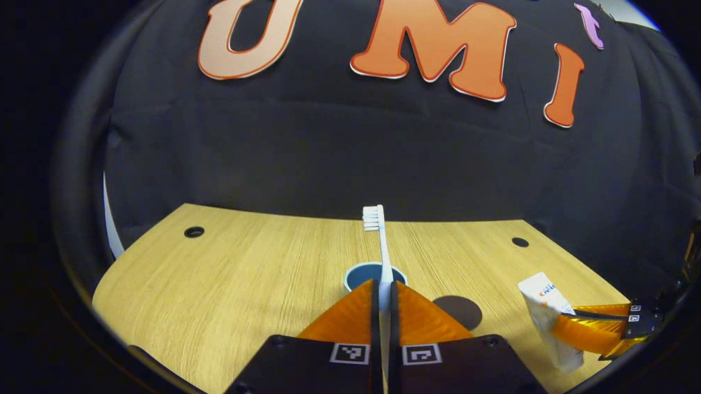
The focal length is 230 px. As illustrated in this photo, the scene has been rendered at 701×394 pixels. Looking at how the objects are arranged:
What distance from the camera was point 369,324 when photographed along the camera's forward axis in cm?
9.3

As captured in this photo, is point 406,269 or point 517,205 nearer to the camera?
point 406,269

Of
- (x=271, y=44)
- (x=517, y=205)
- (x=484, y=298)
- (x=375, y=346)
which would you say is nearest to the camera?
(x=375, y=346)

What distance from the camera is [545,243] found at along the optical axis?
0.49m

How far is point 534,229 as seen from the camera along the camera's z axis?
58.0 cm

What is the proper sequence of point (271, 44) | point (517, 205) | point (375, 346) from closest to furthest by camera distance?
point (375, 346), point (271, 44), point (517, 205)

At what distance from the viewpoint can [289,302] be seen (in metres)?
0.32

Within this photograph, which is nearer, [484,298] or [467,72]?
[484,298]

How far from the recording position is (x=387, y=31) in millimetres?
374

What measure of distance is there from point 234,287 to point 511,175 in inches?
30.75

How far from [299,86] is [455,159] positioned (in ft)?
1.45

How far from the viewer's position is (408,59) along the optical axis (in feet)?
1.34

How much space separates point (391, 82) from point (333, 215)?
1.346 ft

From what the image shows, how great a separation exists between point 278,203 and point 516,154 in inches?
27.99

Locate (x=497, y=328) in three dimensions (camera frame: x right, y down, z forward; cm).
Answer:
(22.5, 25.1, 24.4)

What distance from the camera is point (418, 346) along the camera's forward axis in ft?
0.22

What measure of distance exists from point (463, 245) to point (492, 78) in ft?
1.66

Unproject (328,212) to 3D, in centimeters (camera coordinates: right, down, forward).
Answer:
(-6.1, 4.8, 60.6)

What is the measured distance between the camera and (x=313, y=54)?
407 millimetres

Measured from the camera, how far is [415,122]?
0.49 m

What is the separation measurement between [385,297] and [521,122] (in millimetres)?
658

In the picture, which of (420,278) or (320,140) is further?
(320,140)

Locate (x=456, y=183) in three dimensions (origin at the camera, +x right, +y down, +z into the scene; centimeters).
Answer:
(29.2, -4.0, 56.9)
